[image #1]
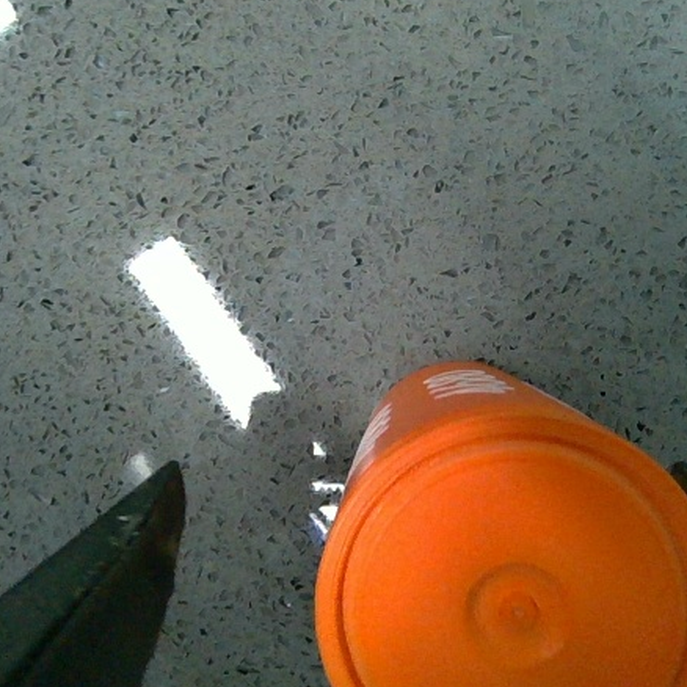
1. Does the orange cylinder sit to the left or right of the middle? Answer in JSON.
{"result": "right"}
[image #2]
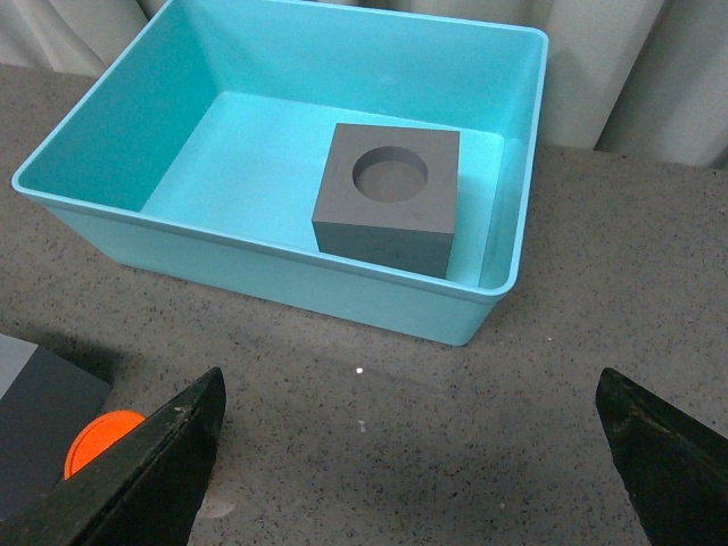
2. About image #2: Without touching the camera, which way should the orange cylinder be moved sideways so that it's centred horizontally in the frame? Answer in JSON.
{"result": "right"}
